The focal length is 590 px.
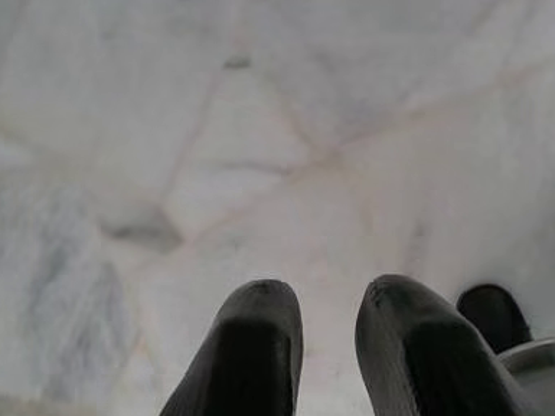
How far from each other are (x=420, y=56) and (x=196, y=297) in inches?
15.61

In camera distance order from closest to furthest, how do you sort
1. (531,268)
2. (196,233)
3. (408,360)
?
(408,360) < (531,268) < (196,233)

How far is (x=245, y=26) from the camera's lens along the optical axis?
75.6 cm

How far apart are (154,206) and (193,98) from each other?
149 millimetres

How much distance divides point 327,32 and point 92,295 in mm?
460

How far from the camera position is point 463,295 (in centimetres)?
64.7

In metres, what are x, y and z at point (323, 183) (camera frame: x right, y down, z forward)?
(0.055, -0.028, 0.707)

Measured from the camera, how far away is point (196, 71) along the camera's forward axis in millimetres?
776

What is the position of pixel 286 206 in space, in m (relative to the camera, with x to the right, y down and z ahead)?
(0.011, -0.001, 0.718)

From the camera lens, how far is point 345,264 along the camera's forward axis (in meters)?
0.69

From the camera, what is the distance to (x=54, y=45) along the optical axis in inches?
34.14

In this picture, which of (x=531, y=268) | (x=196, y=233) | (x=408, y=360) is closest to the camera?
(x=408, y=360)

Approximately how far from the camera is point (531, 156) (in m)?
0.64

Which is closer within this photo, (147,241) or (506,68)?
(506,68)

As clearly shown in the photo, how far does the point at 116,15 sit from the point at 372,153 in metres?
0.42

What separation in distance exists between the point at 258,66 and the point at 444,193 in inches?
10.87

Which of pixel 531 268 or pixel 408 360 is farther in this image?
pixel 531 268

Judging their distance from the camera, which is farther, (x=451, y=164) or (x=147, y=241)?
(x=147, y=241)

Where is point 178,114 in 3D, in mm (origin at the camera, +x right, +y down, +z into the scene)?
(-129, -121, 779)

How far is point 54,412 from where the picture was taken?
80.7cm

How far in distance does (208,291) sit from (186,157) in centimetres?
17.5

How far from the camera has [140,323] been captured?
769 mm

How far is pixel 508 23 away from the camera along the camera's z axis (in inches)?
26.06
